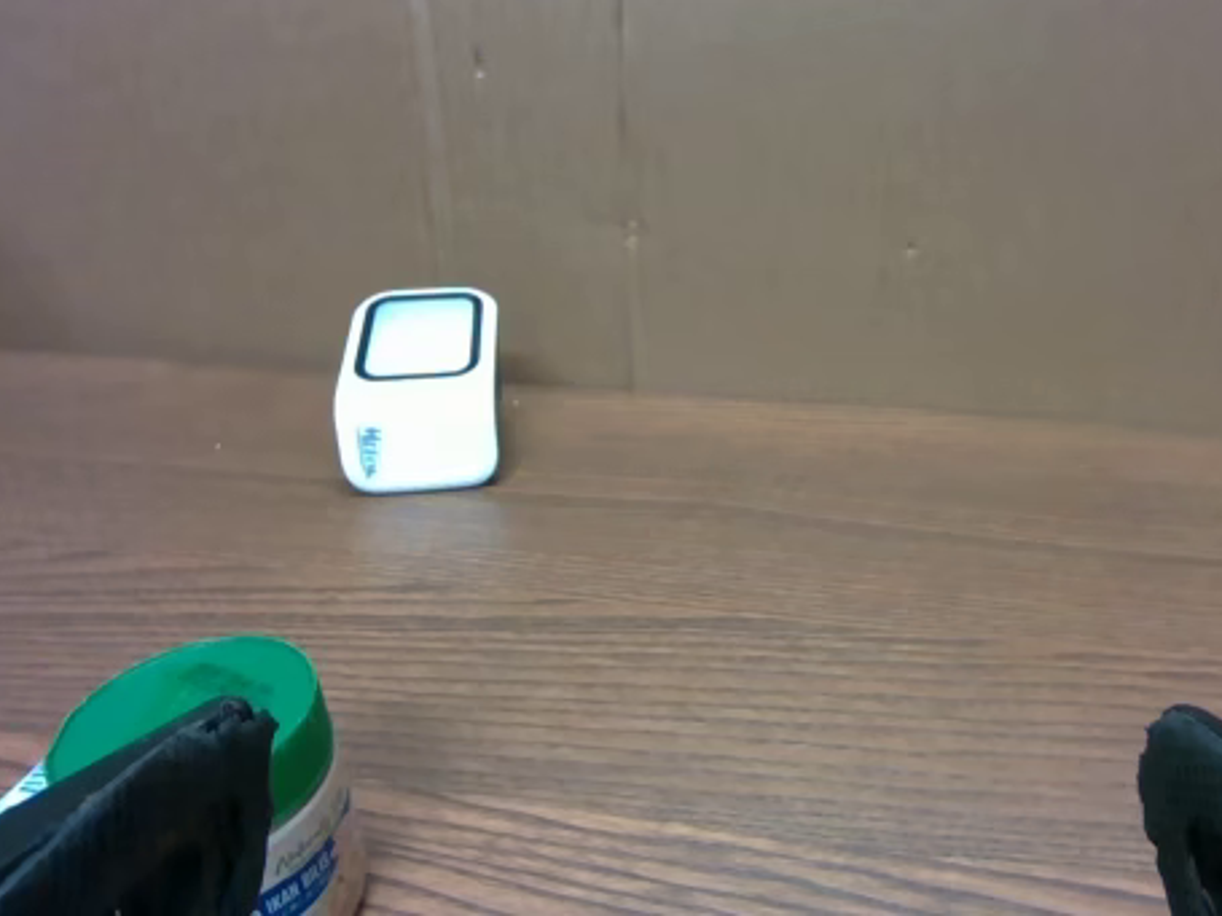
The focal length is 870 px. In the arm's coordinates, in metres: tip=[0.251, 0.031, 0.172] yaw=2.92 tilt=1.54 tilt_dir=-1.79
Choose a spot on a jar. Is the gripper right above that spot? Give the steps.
Jar: at (256, 670)
Spot straight below the gripper: below the picture
Gap right in the picture ≈ -0.139 m
Gap up in the picture ≈ 0.126 m
Picture right, in the arm's axes = (cos(yaw), sin(yaw)) = (cos(2.92), sin(2.92)) = (-0.976, 0.220)
Picture up, in the arm's axes = (-sin(yaw), cos(yaw)) = (-0.220, -0.976)
Move = gap right × picture right + gap up × picture up = -0.139 × (-0.976, 0.220) + 0.126 × (-0.220, -0.976) = (0.108, -0.154) m
Target = tip + move = (0.251, 0.031) + (0.108, -0.154) = (0.359, -0.123) m
Distance to move = √(0.108² + (-0.154)²) = 0.188 m
Lined up (within 0.02 m)? 0.188 ≥ 0.02, so no
